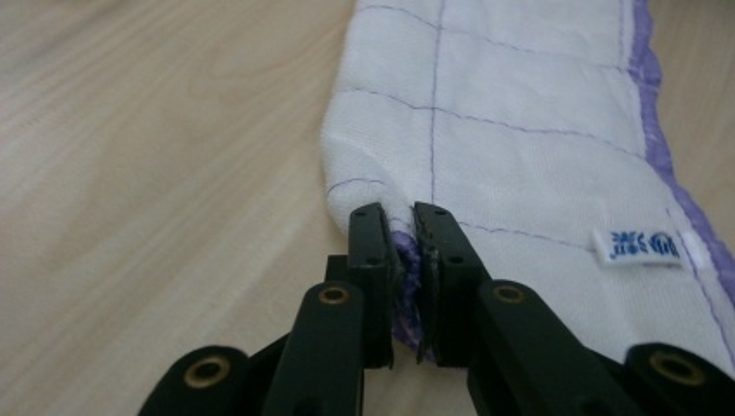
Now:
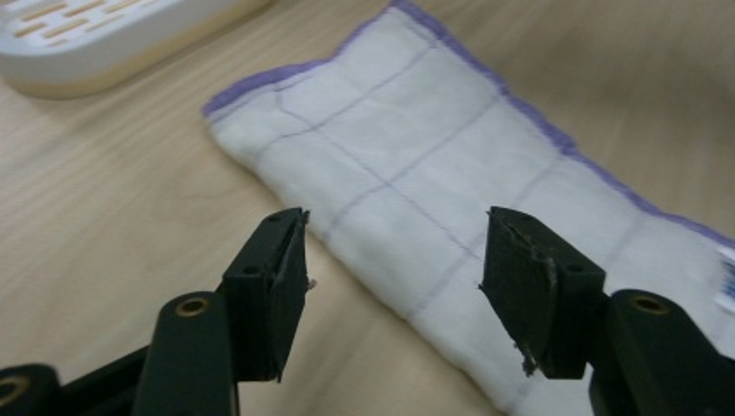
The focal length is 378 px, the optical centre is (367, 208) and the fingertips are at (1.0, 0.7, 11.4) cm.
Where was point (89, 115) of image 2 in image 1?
[105, 4]
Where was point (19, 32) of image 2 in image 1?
out of view
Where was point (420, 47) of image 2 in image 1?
out of view
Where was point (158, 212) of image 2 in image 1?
[193, 91]
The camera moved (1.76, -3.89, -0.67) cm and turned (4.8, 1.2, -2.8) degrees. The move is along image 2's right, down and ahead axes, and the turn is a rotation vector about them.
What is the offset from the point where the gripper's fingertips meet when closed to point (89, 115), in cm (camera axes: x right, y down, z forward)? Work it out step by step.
In image 1: (105, 4)
Lens distortion: small
Corrected for the turn = (105, 4) rotated by (-4.8, -1.2, 2.8) degrees = (114, 29)
Disparity in y = 29 - 115 = -86 px
Pixels from centre = 29 - 208 = -179 px
Depth = (focal length · move down - pixels from centre · move ahead) / disparity = (378 · (-3.89) - (-179) · (-0.67)) / (-86) = (-1470.42 - 119.93) / (-86) = -1590.35 / (-86) = 18.5 cm
Right of the camera ≈ -13.8 cm
Down from the camera ≈ -4.6 cm
From the fingertips = (right, down, depth) - fingertips = (-13.8, -4.6, 18.5) - (1.0, 0.7, 11.4) = (-14.8, -5.3, 7.1) cm
Between the fingers? no
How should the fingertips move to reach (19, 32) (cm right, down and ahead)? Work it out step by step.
In image 1: out of view, so can't triangulate
Depth ≈ 18.3 cm
Right of the camera ≈ -17.0 cm
Down from the camera ≈ -8.6 cm
From the fingertips = (right, down, depth) - fingertips = (-17.0, -8.6, 18.3) - (1.0, 0.7, 11.4) = (-18.0, -9.3, 6.9) cm
Between the fingers? no
